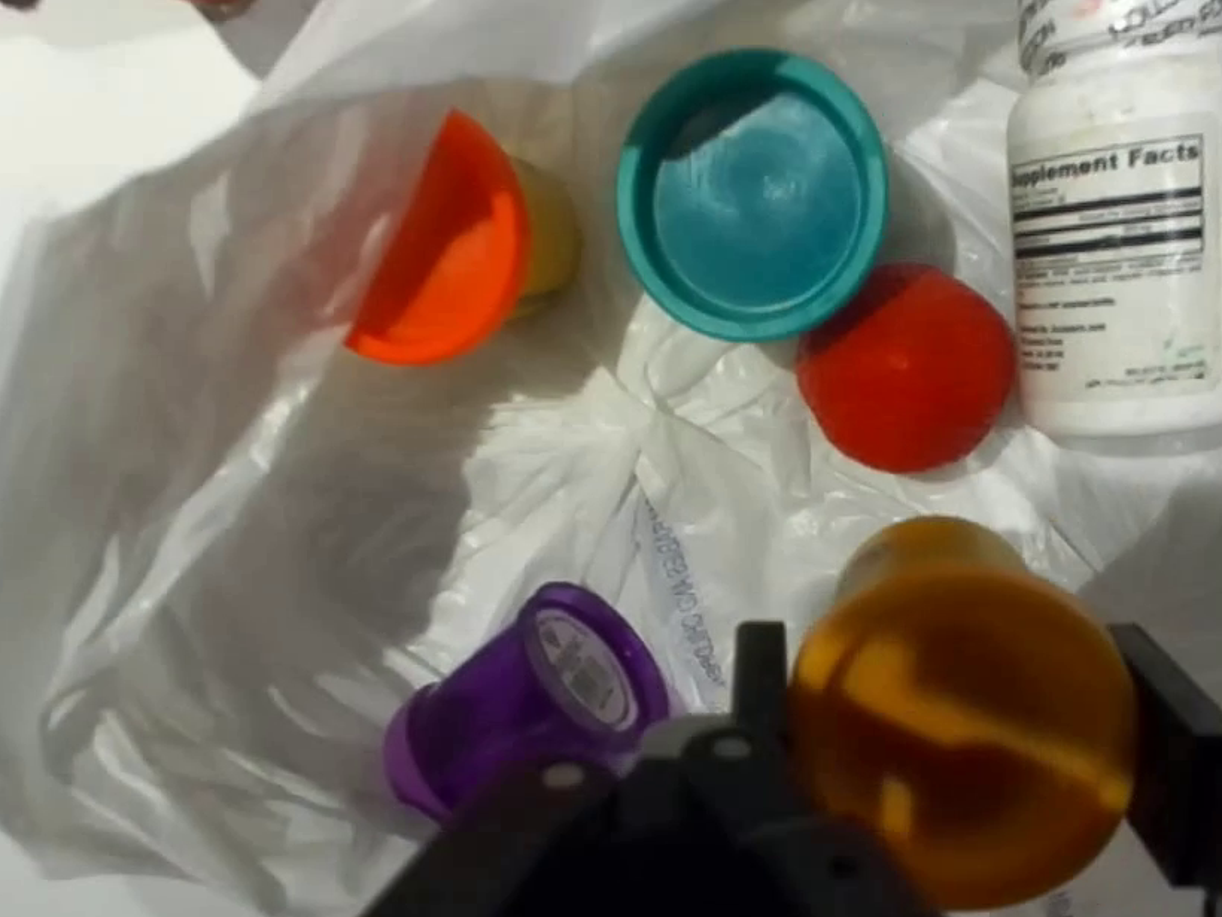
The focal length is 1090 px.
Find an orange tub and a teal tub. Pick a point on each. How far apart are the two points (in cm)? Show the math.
Orange tub: at (964, 728), depth ≈ 14.6 cm
Teal tub: at (753, 190), depth ≈ 20.3 cm
Gap across the image ≈ 9.4 cm
Depth gap = 20.3 − 14.6 = 5.7 cm
Total distance = √(gap across the image² + depth gap²) = √(9.4² + 5.7²) = 11.0 cm
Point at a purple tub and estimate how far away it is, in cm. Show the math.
Location: (514, 697)
Edge pixels: (420, 813), (635, 630)
Apparent size = √((635 − 420)² + (813 − 630)²) = 282 px
True size ≈ 6.8 cm
Distance from the camera = focal length × true size / apparent size = 1090 × 6.8 / 282 = 26.3 cm
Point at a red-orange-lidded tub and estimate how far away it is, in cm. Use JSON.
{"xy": [441, 252], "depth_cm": 21.3}
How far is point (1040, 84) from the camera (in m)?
0.20
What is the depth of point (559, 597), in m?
0.27
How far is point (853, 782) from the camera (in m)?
0.15
